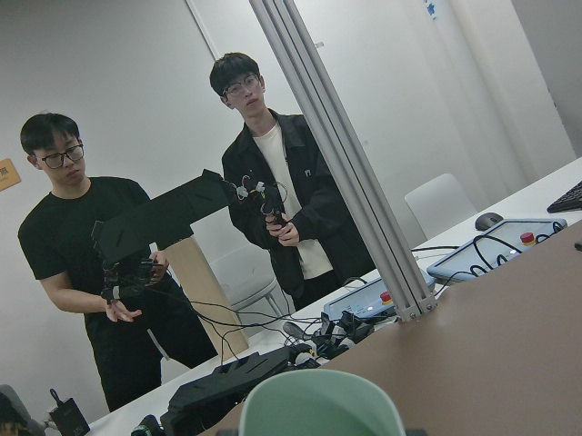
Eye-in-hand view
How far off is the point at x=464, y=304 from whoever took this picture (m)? about 0.699 meters
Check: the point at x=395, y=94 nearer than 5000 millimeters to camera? yes
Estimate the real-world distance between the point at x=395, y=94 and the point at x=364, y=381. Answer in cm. about 282.1 centimeters
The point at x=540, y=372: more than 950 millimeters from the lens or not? no
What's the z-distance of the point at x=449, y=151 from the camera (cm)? about 284.7 centimeters
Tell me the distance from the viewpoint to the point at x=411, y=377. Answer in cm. about 58.0 centimeters
